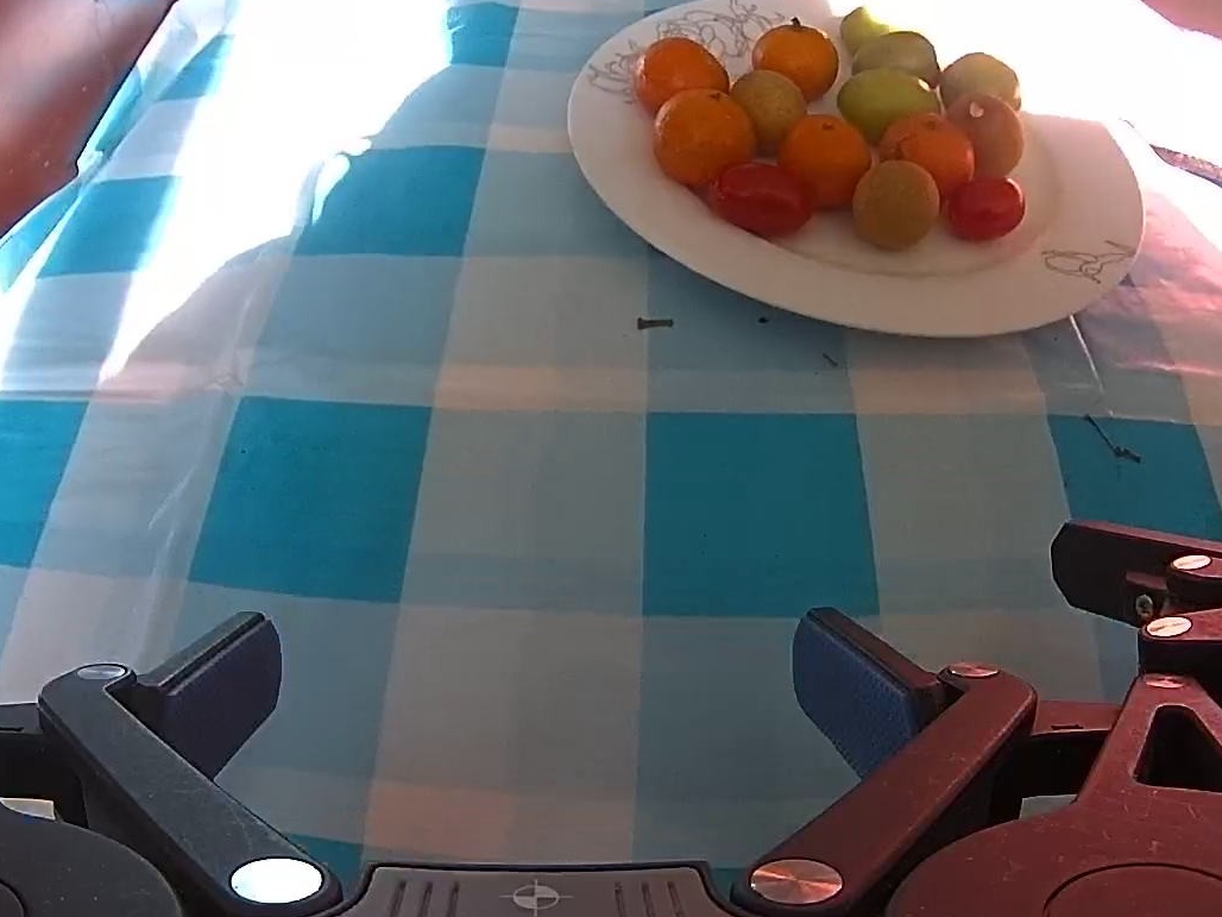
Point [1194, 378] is 0 cm above the table.
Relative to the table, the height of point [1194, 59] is 3 cm.
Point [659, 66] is 3 cm above the table.
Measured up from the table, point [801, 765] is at 0 cm.
